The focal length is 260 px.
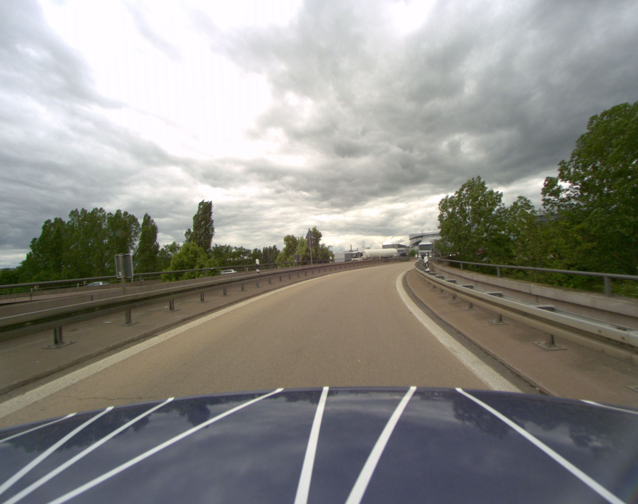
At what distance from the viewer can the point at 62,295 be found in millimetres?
36480

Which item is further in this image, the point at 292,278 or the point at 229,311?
the point at 292,278

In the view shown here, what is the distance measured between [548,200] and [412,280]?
3262 cm

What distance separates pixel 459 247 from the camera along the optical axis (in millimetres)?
39422

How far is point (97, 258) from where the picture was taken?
59.9 meters

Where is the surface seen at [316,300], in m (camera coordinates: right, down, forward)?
(-0.04, 1.80, 9.50)

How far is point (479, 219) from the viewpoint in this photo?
109ft

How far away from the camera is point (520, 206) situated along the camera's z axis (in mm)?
36723

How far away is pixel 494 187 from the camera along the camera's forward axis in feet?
121

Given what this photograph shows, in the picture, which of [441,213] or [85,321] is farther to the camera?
[441,213]

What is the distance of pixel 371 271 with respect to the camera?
2126 centimetres

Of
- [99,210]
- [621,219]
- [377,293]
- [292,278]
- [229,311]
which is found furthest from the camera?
[99,210]

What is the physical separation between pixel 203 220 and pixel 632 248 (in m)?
63.7

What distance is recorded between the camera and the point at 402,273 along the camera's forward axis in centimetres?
1868

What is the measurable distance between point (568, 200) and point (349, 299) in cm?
3893

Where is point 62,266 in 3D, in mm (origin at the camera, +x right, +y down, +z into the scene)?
(-64498, 3701, 67289)

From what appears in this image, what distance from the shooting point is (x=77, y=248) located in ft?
219

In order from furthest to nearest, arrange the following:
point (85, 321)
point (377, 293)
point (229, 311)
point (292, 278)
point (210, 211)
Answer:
point (210, 211), point (292, 278), point (377, 293), point (229, 311), point (85, 321)

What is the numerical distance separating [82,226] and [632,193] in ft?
347

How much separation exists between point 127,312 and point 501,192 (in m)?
43.4

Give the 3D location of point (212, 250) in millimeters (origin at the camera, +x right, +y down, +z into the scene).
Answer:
(-21683, -289, 53697)

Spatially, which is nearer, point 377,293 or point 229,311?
point 229,311

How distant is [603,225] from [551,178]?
32.3ft
